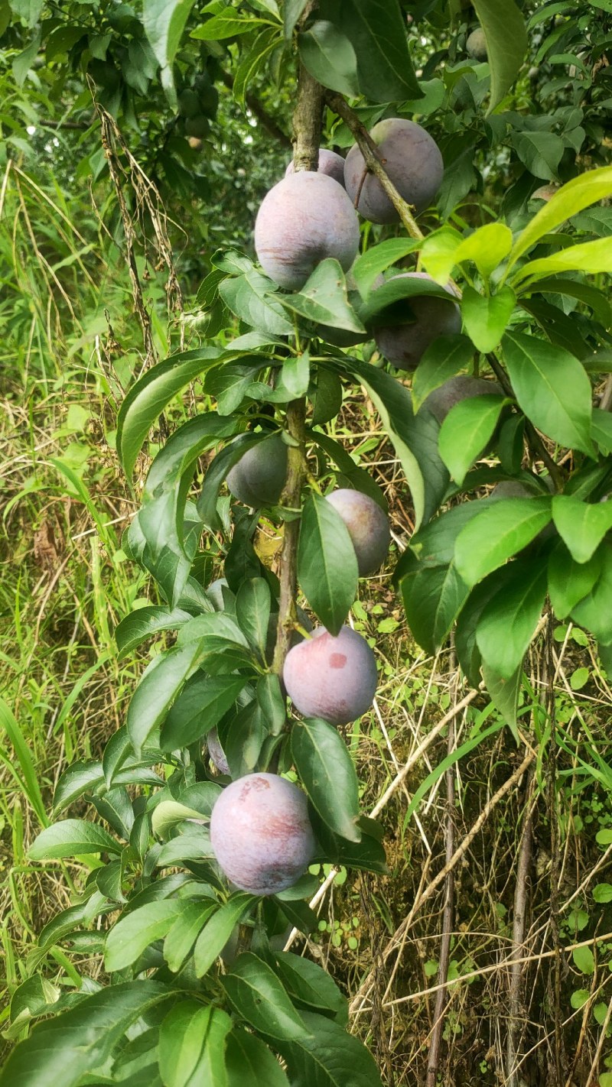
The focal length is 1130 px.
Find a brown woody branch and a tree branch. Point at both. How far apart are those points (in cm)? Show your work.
Brown woody branch: pixel (374, 161), depth: about 58.2 cm
Tree branch: pixel (298, 407), depth: about 59.6 cm
Offset across the image: about 13.1 cm
Depth offset = 59.6 - 58.2 = 1.4 cm
Distance = sqrt(offset across the image^2 + depth offset^2) = sqrt(13.1^2 + 1.4^2) = 13.2 cm
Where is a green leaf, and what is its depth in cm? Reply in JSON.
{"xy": [407, 434], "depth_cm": 55.3}
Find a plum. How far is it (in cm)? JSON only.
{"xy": [304, 227], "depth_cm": 55.1}
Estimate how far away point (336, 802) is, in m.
0.554
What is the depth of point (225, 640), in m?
0.613
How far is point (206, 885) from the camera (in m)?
0.641
